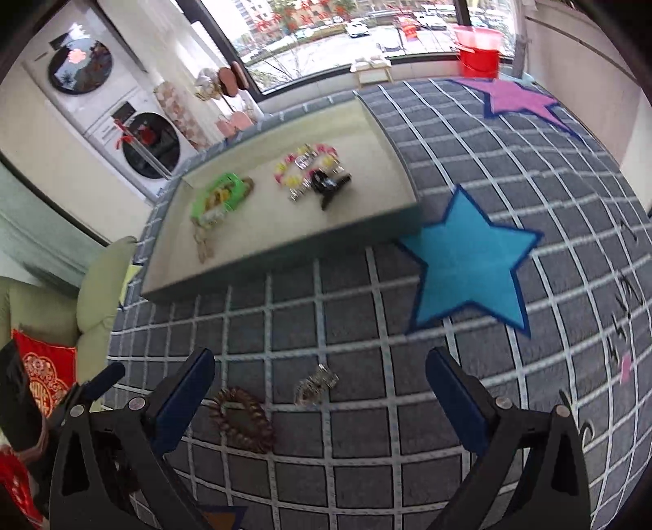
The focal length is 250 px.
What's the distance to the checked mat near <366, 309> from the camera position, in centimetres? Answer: 16.8 centimetres, roughly.
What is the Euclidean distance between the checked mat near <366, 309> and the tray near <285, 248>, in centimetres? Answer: I get 7.2 centimetres.
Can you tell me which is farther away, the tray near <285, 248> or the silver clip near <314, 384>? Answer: It's the tray.
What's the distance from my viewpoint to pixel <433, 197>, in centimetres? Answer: That's 18.8 centimetres.
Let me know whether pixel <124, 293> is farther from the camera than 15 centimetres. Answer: Yes
